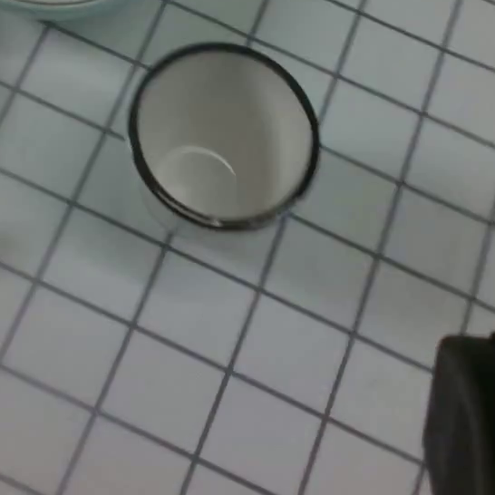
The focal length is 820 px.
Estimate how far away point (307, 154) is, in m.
0.324
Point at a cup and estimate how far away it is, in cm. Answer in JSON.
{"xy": [224, 124], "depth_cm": 36.9}
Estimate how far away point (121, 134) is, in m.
0.399
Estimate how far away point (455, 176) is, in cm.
41.5
